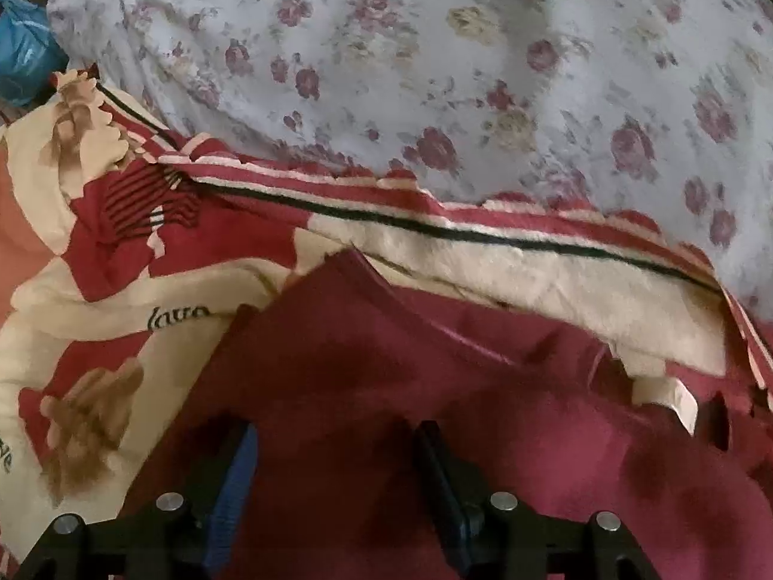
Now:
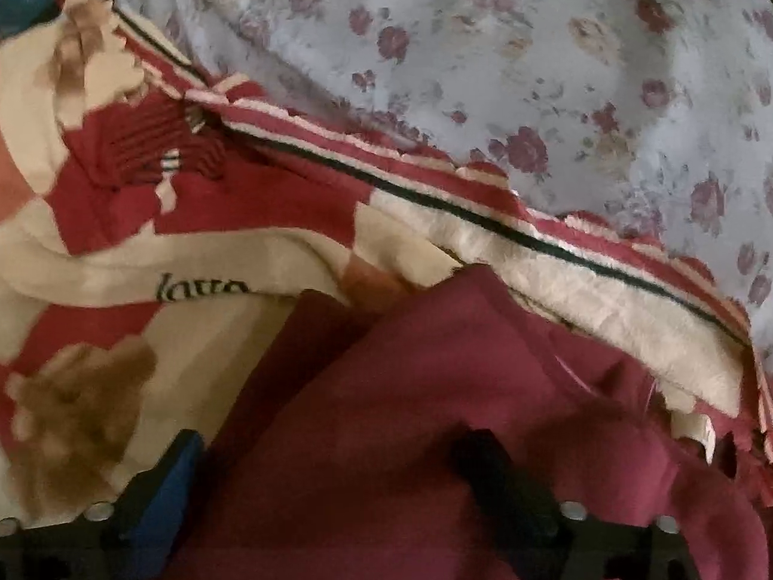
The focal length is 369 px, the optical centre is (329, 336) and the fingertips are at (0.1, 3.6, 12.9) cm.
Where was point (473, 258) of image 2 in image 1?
[399, 258]
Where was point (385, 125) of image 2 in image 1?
[317, 156]
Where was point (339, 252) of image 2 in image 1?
[280, 272]
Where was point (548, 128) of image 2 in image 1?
[449, 123]
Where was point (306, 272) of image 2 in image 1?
[254, 293]
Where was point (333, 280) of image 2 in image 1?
[272, 296]
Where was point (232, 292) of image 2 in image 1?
[198, 316]
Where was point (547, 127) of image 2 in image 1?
[448, 122]
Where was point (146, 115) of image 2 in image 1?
[132, 179]
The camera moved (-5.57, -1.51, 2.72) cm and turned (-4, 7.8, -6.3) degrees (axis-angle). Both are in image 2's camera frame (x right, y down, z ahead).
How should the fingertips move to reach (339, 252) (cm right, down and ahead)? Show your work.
Same point in image 1: (280, 272)
Lens distortion: small
Corrected for the turn = (280, 272) rotated by (4, -7.8, 6.3) degrees = (236, 235)
Parallax in x = 236 - 339 = -103 px
Pixels from centre = 236 - 329 = -93 px
Depth = (focal length * move right - pixels from centre * move ahead) / parallax = (369 * (-5.57) - (-93) * 2.72) / (-103) = (-2055.33 - (-252.96)) / (-103) = -1802.37 / (-103) = 17.5 cm
Right of the camera = (x - centre x) * depth / focal length = (339 - 329) * 17.5 / 369 = 0.5 cm
Down from the camera = (y - centre y) * depth / focal length = (252 - 336) * 17.5 / 369 = -4.0 cm
Offset = (right, down, depth) - fingertips = (0.5, -4.0, 17.5) - (0.1, 3.6, 12.9) = (0.4, -7.6, 4.6) cm
Is that point where the fingertips would close? no
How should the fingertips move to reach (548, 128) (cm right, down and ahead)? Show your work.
Same point in image 1: (449, 123)
Lens distortion: too large to triangulate
Depth ≈ 14.0 cm
Right of the camera ≈ 11.1 cm
Down from the camera ≈ -10.5 cm
Offset = (right, down, depth) - fingertips = (11.1, -10.5, 14.0) - (0.1, 3.6, 12.9) = (11.0, -14.1, 1.1) cm
Is that point where the fingertips would close? no
